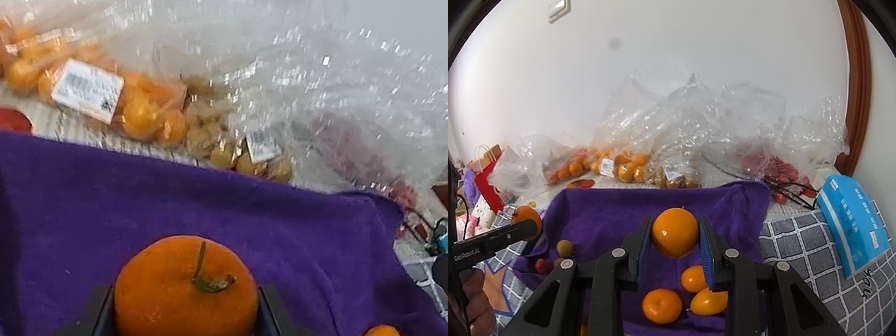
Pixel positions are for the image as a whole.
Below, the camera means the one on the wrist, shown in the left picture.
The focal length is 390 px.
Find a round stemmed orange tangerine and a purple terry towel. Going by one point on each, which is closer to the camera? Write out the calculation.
Round stemmed orange tangerine: at (188, 305), depth ~ 9.6 cm
Purple terry towel: at (129, 226), depth ~ 24.8 cm
Depths: 9.6 < 24.8
Closer: round stemmed orange tangerine
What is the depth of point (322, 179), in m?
0.372
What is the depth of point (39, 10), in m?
0.289
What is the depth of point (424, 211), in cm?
48.0
